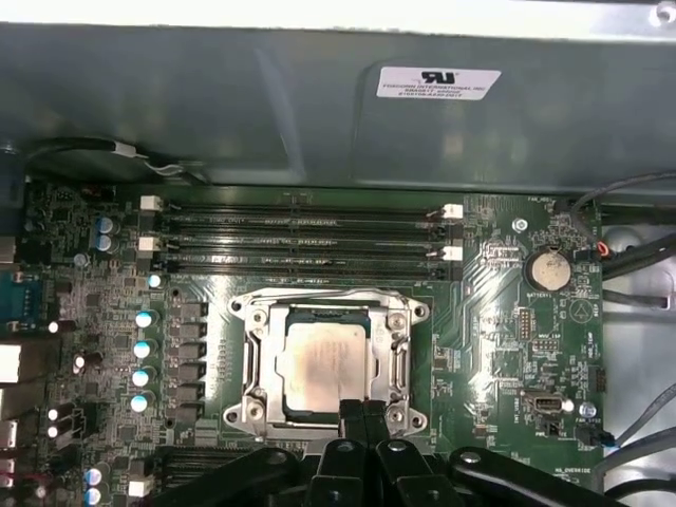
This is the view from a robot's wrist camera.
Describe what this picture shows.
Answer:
A black robot gripper reaches over a green computer motherboard inside a metal case, with a processor in its socket, memory slots, a coin battery and some black cables in view.
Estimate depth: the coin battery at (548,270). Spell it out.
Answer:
twenty-one centimetres
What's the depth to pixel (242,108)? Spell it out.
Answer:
thirteen centimetres
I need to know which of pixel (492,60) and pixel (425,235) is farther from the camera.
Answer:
pixel (425,235)
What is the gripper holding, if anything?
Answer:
Nothing; its fingers are closed and empty.
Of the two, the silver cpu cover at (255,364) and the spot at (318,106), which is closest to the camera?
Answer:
the spot at (318,106)
